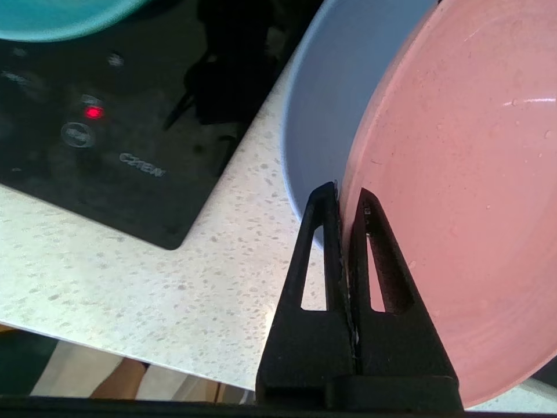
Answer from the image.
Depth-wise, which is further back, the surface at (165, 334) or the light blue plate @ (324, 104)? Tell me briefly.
Farther: the surface at (165, 334)
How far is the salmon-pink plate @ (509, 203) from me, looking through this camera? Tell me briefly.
Approximately 0.185 metres.
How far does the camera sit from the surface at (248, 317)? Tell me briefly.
Depth: 0.267 metres.
